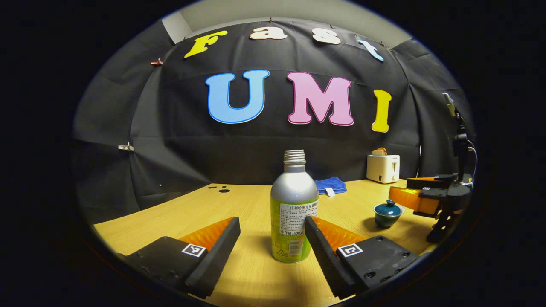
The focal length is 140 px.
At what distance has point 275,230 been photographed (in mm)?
153

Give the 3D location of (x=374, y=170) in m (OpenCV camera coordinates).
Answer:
(0.593, 0.099, 0.630)

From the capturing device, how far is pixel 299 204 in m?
0.140

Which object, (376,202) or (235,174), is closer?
(376,202)

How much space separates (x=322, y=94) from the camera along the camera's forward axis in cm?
57.7

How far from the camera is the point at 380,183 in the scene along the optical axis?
55.8 cm

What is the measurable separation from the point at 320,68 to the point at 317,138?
1.440ft

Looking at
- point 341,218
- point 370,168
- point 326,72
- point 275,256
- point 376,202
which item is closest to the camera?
point 275,256

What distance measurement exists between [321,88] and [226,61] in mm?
527

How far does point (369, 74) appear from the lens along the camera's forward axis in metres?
0.540

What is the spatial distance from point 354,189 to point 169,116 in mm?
1034

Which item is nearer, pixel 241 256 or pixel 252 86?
pixel 241 256

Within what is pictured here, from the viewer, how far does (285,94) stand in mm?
580

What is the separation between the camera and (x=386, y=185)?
1.684 ft

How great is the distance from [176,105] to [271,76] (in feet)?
1.738

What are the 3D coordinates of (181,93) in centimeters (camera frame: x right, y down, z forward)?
(-49.3, -38.5, 54.7)

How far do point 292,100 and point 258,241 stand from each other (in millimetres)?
619

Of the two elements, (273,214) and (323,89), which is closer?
(273,214)

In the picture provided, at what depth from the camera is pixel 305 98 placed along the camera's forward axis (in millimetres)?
582

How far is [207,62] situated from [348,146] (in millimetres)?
960

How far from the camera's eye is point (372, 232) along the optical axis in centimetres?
18.0

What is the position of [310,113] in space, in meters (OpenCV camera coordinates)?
(0.182, -0.227, 0.605)

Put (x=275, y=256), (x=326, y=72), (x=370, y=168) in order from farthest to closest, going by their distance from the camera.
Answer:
(x=370, y=168)
(x=326, y=72)
(x=275, y=256)
